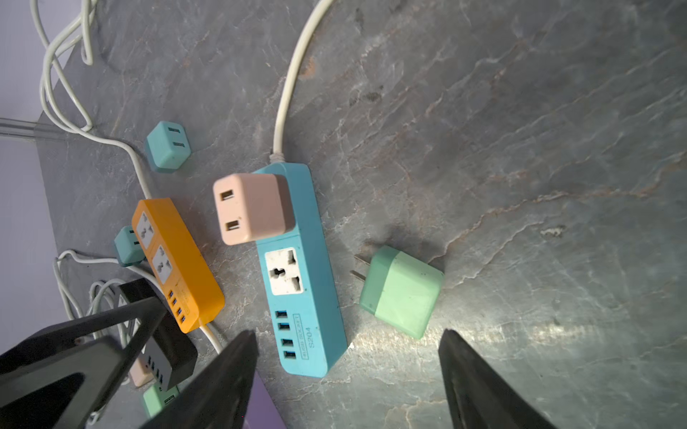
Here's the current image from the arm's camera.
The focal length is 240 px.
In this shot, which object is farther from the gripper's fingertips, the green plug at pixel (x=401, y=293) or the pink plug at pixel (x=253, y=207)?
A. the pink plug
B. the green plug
A
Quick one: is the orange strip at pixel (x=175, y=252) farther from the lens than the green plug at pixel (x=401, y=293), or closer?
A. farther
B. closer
A
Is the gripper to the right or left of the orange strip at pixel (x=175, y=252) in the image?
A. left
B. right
B
